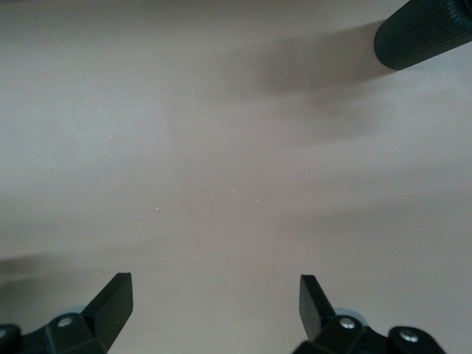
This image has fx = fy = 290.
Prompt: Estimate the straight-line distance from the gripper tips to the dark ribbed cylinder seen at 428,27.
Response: It's 42 centimeters.

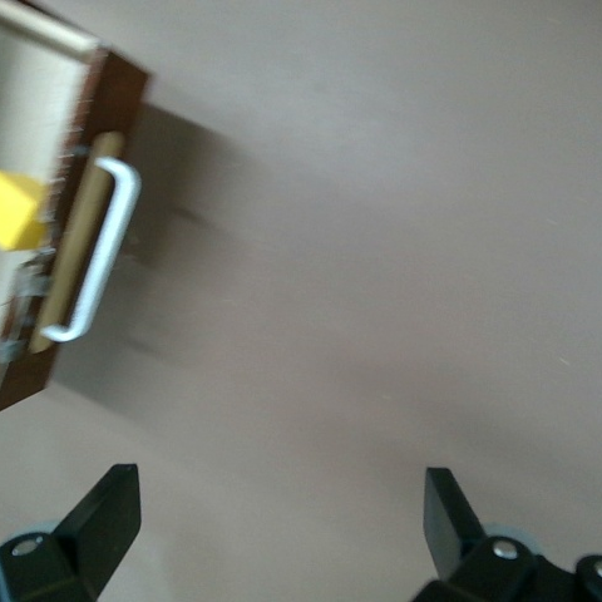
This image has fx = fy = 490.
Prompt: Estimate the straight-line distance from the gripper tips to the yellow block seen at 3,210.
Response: It's 37 centimeters.

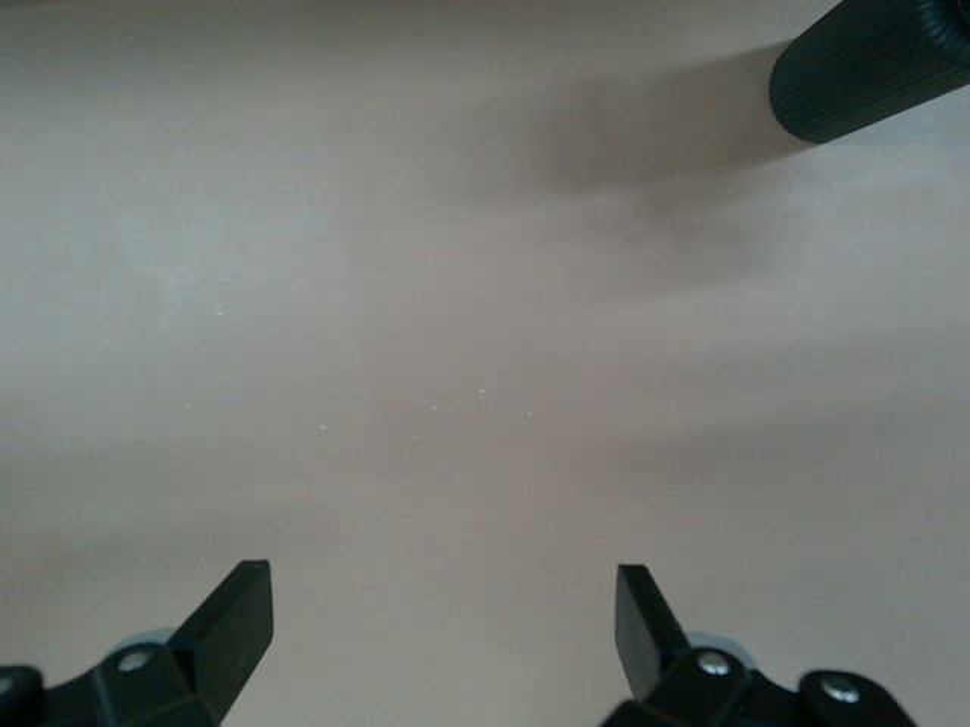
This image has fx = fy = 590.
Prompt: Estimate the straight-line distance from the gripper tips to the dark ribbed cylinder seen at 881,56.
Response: It's 42 centimeters.

